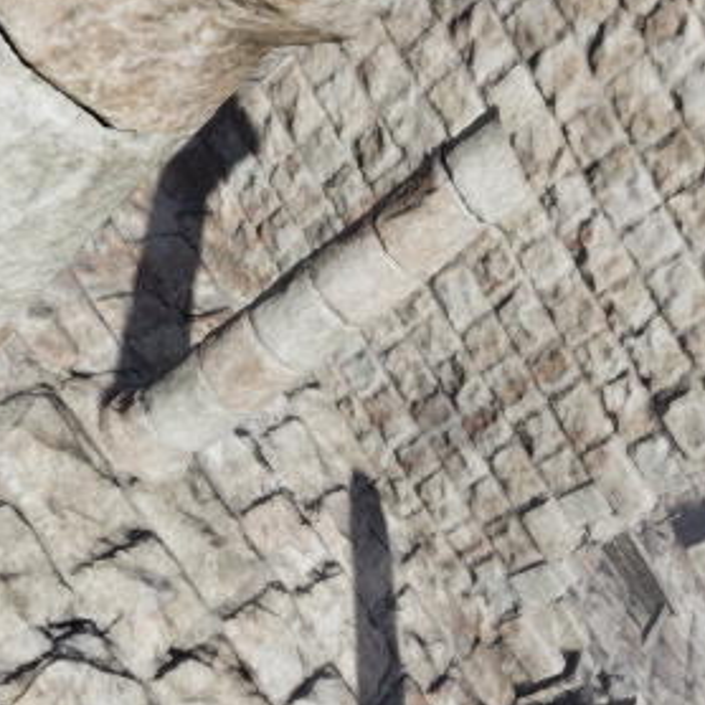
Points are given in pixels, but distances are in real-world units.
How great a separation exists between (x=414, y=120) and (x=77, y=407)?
3.89m

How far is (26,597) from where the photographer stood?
4.62m

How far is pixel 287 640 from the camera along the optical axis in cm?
600

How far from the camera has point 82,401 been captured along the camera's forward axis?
229 inches

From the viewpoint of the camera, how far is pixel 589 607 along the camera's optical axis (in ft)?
35.6

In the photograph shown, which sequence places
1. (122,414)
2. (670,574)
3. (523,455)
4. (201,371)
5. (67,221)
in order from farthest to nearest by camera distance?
(670,574), (523,455), (122,414), (201,371), (67,221)

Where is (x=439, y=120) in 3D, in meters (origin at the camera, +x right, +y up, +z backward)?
(0.78, 1.93, -7.49)

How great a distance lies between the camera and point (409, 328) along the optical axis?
7.92 metres

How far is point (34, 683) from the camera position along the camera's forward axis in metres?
4.33

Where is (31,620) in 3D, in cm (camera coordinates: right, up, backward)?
(-185, -157, -455)

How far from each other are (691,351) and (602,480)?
1390mm

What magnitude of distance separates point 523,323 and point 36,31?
6580 millimetres

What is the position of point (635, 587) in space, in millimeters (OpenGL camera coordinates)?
(4541, -3796, -12395)

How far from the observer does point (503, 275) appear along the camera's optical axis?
24.4 feet

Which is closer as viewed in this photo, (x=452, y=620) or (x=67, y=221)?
(x=67, y=221)

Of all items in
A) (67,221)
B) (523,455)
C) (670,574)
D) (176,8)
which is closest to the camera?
(176,8)

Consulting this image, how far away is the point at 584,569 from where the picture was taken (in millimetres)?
11456

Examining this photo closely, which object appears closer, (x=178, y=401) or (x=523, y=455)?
(x=178, y=401)

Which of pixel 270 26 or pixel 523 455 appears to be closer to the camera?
pixel 270 26

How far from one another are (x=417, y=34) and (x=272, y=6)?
22.2 feet

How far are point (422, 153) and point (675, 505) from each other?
11936mm

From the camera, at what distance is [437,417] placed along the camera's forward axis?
26.2 ft

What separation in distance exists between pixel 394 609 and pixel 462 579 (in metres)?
1.17
